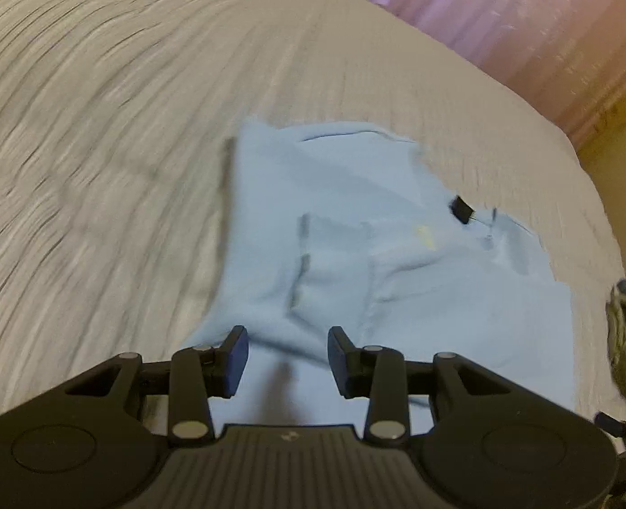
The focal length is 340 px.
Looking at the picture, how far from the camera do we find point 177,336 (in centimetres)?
17.7

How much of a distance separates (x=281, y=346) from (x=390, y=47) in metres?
0.652

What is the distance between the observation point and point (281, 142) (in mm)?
288

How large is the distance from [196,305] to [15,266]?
0.117m

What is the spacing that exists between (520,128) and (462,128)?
358 mm

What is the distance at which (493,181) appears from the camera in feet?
1.559

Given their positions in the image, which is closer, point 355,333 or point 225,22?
point 355,333

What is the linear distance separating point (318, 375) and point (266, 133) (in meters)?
0.208

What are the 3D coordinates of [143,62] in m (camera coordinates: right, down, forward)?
(-0.156, -0.181, 0.248)

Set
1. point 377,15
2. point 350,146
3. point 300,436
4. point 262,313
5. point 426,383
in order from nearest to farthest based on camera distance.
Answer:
point 300,436
point 426,383
point 262,313
point 350,146
point 377,15

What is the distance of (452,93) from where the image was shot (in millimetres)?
602

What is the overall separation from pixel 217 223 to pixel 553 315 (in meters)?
0.430

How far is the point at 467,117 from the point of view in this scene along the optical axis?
1.862 feet

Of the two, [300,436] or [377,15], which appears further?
[377,15]

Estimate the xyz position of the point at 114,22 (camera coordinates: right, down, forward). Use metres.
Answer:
(-0.190, -0.227, 0.227)

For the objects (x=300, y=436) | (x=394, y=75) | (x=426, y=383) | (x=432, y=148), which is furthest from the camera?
(x=394, y=75)

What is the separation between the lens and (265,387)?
7.07 inches

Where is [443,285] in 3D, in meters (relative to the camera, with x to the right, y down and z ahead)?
(0.120, 0.028, 0.292)

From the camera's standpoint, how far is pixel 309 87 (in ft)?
1.213

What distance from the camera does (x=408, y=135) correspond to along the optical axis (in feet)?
1.358

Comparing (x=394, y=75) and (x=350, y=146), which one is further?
(x=394, y=75)

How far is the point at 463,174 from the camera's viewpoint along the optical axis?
1.420ft

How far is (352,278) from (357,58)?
414mm
